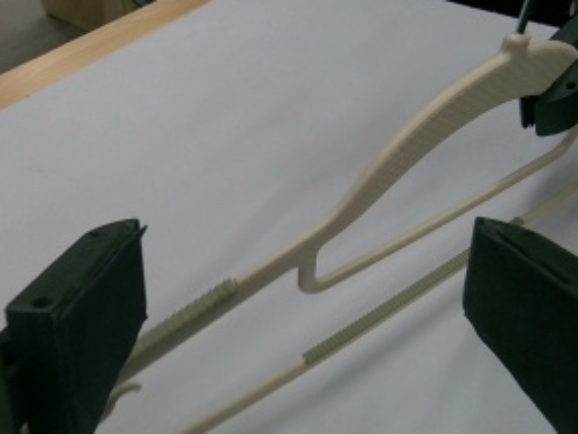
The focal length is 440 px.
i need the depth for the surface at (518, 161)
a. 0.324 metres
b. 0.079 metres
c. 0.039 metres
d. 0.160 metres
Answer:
a
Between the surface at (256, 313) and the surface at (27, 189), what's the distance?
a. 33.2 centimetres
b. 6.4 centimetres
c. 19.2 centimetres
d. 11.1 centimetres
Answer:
c
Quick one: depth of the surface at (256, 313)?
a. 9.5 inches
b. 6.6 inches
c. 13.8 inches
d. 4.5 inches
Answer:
a
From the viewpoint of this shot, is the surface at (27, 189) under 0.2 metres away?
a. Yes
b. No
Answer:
b
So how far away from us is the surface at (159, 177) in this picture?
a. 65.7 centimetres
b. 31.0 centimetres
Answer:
b
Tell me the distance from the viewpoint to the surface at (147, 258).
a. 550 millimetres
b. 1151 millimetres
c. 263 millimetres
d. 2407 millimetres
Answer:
c
